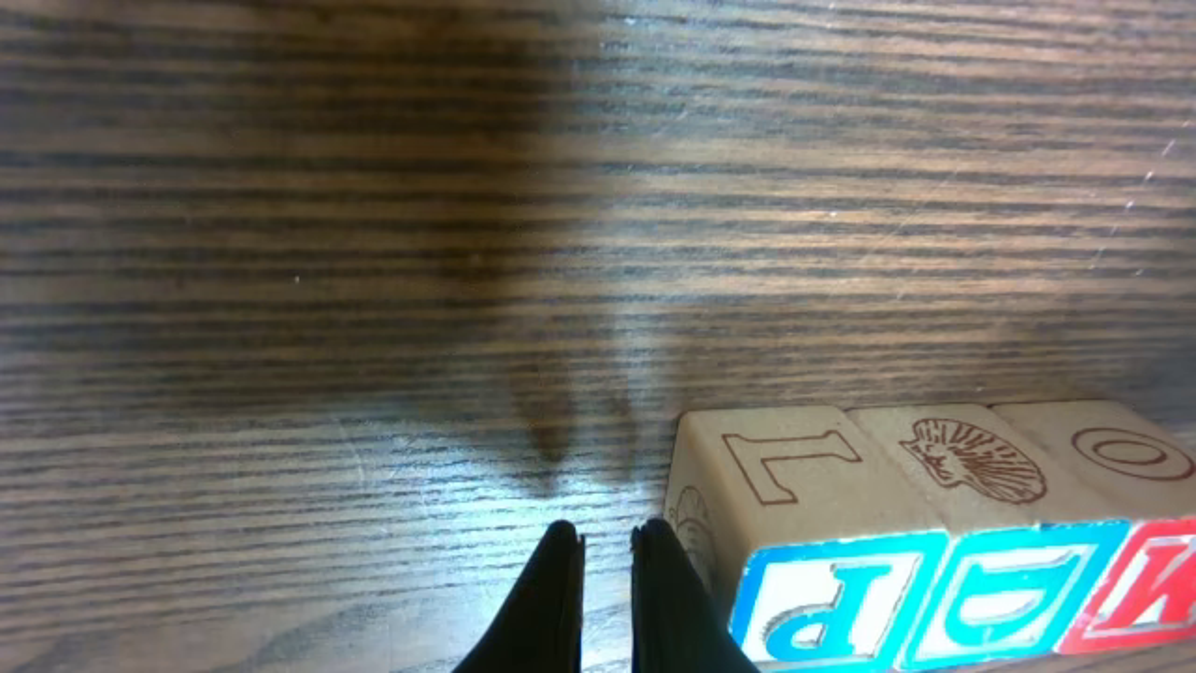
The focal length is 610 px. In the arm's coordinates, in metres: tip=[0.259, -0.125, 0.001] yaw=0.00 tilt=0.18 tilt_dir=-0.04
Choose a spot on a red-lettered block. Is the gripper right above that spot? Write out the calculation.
Red-lettered block: at (1135, 615)
Spot straight below the gripper: (583, 499)
Gap right in the image: about 0.086 m
Gap up in the image: about -0.010 m
Image right, in the arm's axes = (cos(yaw), sin(yaw)) = (cos(0.00), sin(0.00)) = (1.000, 0.000)
Image up, in the arm's axes = (-sin(yaw), cos(yaw)) = (0.000, 1.000)
Move = gap right * image right + gap up * image up = 0.086 * (1.000, 0.000) + (-0.010) * (0.000, 1.000) = (0.086, -0.010) m
New position = tip + move = (0.259, -0.125) + (0.086, -0.010) = (0.345, -0.135) m
Length of the move = sqrt(0.086^2 + (-0.010)^2) = 0.087 m
Lined up (within 0.02 m)? 0.087 >= 0.02, so no
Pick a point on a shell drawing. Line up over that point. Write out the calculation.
Shell drawing: at (965, 457)
Spot straight below the gripper: (583, 499)
Gap right in the image: about 0.059 m
Gap up in the image: about 0.013 m
Image right, in the arm's axes = (cos(yaw), sin(yaw)) = (cos(0.00), sin(0.00)) = (1.000, 0.000)
Image up, in the arm's axes = (-sin(yaw), cos(yaw)) = (0.000, 1.000)
Move = gap right * image right + gap up * image up = 0.059 * (1.000, 0.000) + 0.013 * (0.000, 1.000) = (0.059, 0.013) m
New position = tip + move = (0.259, -0.125) + (0.059, 0.013) = (0.318, -0.112) m
Length of the move = sqrt(0.059^2 + 0.013^2) = 0.060 m
Lined up before the move (within 0.02 m)? 0.060 >= 0.02, so no
